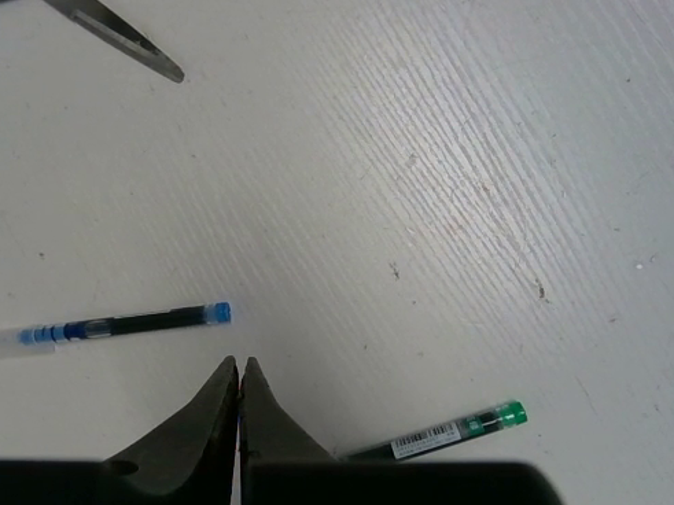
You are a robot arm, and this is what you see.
How far must the arm move sideways so the gripper is aligned with the blue pen at column 105, row 331, in cm? Reply in plain English.
Measured left/right from the fingertips, the blue pen at column 105, row 331 sits 7.3cm to the left.
How far must the arm move sideways so the gripper is aligned with the green pen at column 457, row 430, in cm? Reply in plain English.
Measured left/right from the fingertips, the green pen at column 457, row 430 sits 9.2cm to the right.
Estimate how much forward motion is left before the fingertips draw level with the blue pen at column 105, row 331. Use cm. Reply in plain English.
Projected onto the approach axis, the distance from the fingertips to the blue pen at column 105, row 331 comes to 7.9cm.
Approach-axis distance from fingertips to the green pen at column 457, row 430, please. Use cm. Reply in plain English.
The green pen at column 457, row 430 lies ahead of the gripper tips, along the gripper axis, by 2.7cm.
